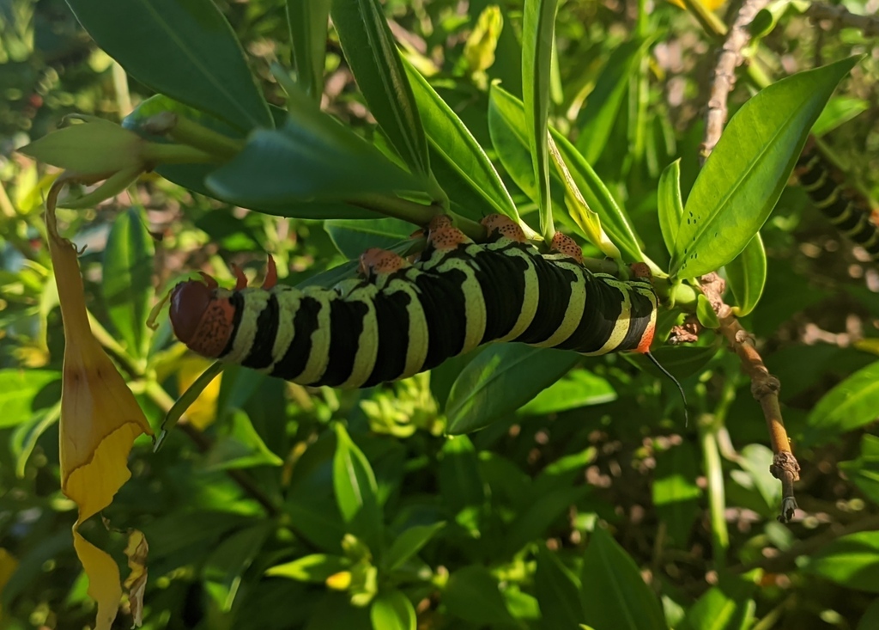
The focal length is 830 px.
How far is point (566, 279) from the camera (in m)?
0.180
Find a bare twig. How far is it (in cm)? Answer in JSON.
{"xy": [760, 392], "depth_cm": 17.9}
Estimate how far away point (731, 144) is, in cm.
17.4
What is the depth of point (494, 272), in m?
0.179
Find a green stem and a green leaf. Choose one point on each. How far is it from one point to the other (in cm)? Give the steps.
Green stem: at (715, 495), depth ~ 29.3 cm
Green leaf: at (749, 170), depth ~ 17.1 cm
Difference across the image ~ 10.0 cm
Depth difference = 29.3 - 17.1 = 12.2 cm
Distance = sqrt(difference across the image**2 + depth difference**2) = sqrt(10.0**2 + 12.2**2) = 15.8 cm
